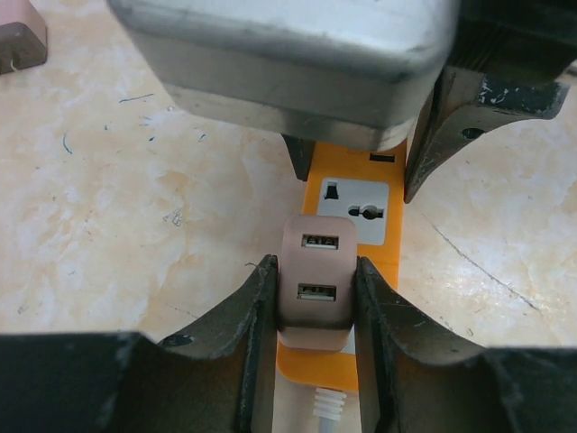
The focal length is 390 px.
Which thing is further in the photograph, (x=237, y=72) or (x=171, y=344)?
(x=171, y=344)

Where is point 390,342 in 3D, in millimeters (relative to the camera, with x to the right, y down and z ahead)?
(19, 23, 71)

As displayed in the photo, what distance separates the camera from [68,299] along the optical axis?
22.4 centimetres

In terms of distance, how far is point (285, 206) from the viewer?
0.751 ft

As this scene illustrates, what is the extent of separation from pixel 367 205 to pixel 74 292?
6.66 inches

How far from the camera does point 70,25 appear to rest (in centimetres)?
31.7

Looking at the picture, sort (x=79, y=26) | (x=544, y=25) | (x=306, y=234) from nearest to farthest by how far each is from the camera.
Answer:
(x=544, y=25) < (x=306, y=234) < (x=79, y=26)

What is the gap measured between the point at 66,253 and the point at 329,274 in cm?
18.0

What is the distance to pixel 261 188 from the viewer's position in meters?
0.236

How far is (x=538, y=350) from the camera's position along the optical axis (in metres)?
0.032

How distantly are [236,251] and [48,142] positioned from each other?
15.7cm

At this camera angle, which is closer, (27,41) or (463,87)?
(463,87)

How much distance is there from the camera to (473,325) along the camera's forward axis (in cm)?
18.8

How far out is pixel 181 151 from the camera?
254 mm

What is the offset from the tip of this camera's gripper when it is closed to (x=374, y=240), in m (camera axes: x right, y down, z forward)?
(0.028, -0.008, 0.029)

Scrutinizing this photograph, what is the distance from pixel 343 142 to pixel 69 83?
295 mm

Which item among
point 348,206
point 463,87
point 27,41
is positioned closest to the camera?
point 463,87

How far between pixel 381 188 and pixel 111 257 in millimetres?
158

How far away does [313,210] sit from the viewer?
18.8 cm

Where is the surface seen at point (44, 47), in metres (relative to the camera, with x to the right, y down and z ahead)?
(-0.182, -0.126, 0.303)

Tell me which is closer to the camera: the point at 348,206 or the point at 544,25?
the point at 544,25

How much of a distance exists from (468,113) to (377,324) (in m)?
0.068

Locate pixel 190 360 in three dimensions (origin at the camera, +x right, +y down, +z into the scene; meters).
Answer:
(-0.011, 0.016, 0.044)

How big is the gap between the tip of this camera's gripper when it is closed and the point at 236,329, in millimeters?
71

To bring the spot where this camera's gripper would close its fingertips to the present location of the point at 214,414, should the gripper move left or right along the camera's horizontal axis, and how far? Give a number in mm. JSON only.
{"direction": "left", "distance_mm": 22}

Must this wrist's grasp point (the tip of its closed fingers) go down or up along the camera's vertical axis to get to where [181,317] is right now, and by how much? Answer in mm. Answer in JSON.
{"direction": "down", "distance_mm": 35}

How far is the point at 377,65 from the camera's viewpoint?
4.1cm
